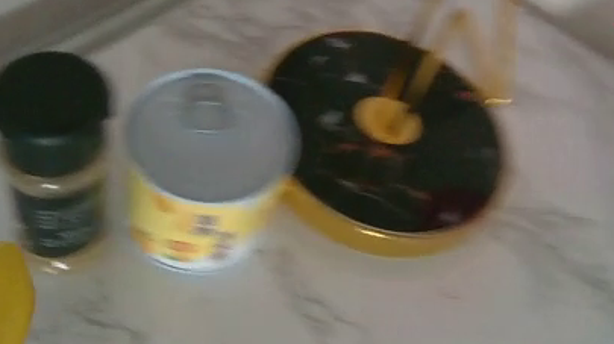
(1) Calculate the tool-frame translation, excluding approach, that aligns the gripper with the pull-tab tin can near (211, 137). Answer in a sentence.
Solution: The gripper should go 5.2 centimeters to the left and 7.1 centimeters down.
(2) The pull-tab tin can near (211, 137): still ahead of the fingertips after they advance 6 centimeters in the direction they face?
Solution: Yes
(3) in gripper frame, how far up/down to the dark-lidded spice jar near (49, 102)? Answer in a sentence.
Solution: Go 2.4 centimeters down.
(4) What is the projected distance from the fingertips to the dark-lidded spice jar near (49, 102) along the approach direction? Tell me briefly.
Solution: Looks like 9.6 centimeters.
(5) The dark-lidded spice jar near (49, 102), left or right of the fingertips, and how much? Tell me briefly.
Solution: About 9.1 centimeters to the left.
